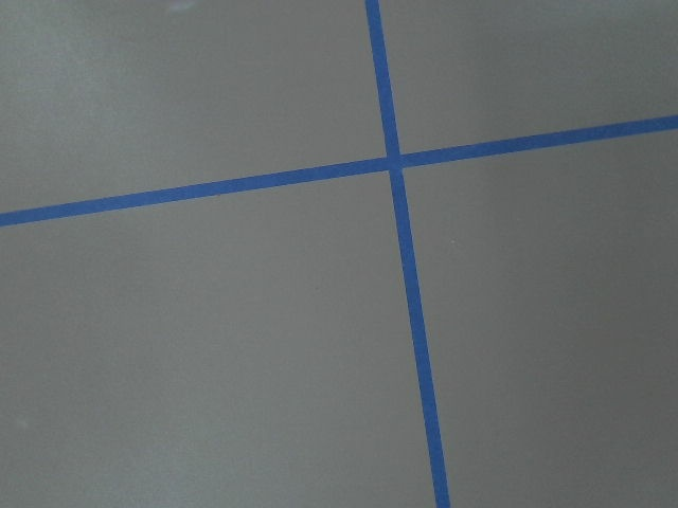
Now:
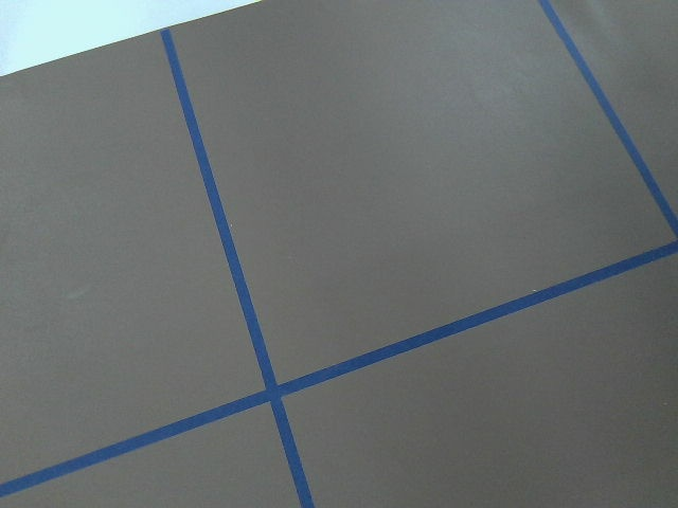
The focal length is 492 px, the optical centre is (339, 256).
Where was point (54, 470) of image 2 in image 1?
[148, 196]
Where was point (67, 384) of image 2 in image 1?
[167, 108]
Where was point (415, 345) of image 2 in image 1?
[570, 140]
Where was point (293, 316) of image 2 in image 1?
[433, 79]
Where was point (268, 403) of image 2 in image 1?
[386, 172]
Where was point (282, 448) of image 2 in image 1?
[394, 222]
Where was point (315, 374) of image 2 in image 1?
[445, 150]
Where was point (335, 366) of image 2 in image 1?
[470, 146]
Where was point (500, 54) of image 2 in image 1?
out of view
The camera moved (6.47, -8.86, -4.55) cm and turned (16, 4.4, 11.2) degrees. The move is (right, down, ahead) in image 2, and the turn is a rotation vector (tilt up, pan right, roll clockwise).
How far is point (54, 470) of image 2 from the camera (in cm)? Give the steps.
Same point in image 1: (148, 196)
Lens distortion: small
Corrected for the turn = (148, 196) rotated by (-16, -4.4, -11.2) degrees = (105, 378)
Parallax in y = 378 − 470 = -92 px
Pixels from centre = 378 − 256 = 122 px
Depth = (focal length × move down − pixels from centre × move ahead) / parallax = (492 × (-8.86) − 122 × (-4.55)) / (-92) = (-4359.12 − (-555.1)) / (-92) = -3804.02 / (-92) = 41.3 cm
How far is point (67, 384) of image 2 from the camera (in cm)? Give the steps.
Same point in image 1: (167, 108)
Lens distortion: small
Corrected for the turn = (167, 108) rotated by (-16, -4.4, -11.2) degrees = (118, 286)
Parallax in y = 286 − 384 = -98 px
Pixels from centre = 286 − 256 = 30 px
Depth = (focal length × move down − pixels from centre × move ahead) / parallax = (492 × (-8.86) − 30 × (-4.55)) / (-98) = (-4359.12 − (-136.5)) / (-98) = -4222.62 / (-98) = 43.1 cm
